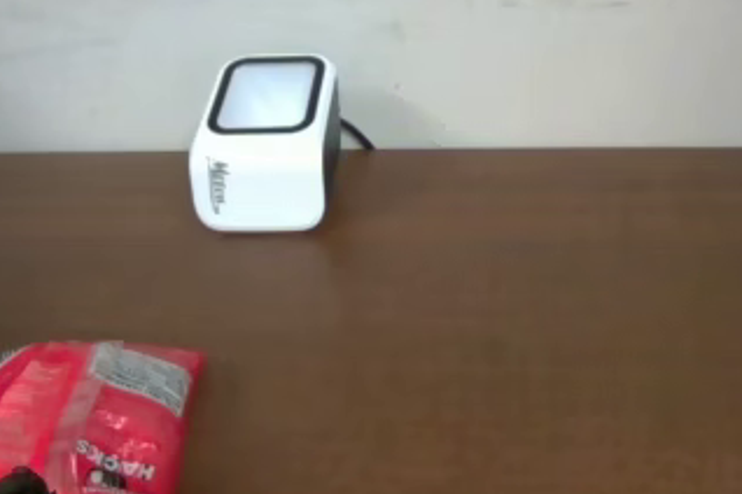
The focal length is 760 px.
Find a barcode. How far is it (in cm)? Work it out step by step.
Position in the image: (129, 369)
Endpoints: (95, 354), (185, 393)
Apparent span = sqrt((185 - 95)^2 + (393 - 354)^2) = 98 px
Real span: about 4.3 cm
Distance = focal length * real span / apparent span = 760 * 4.3 / 98 = 33.3 cm
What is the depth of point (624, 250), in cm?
47.3
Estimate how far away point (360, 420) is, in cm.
35.2
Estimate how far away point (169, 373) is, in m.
0.346
